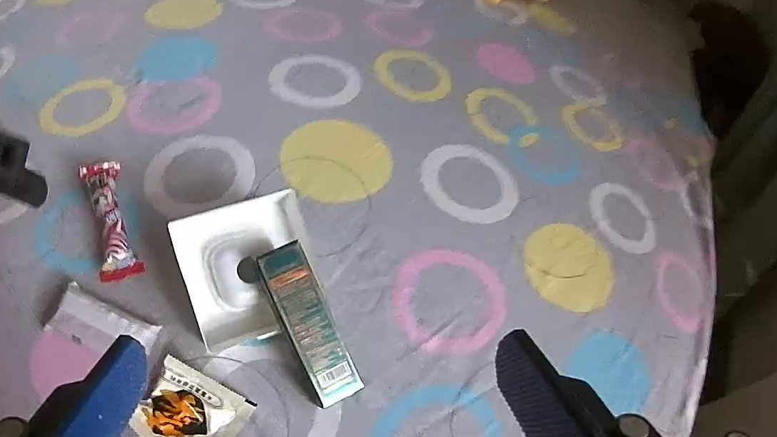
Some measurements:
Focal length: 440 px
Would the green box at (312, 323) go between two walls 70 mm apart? yes
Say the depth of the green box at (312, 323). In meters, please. Maybe 0.301 m.
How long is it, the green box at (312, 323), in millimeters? Around 119 mm, longest side.
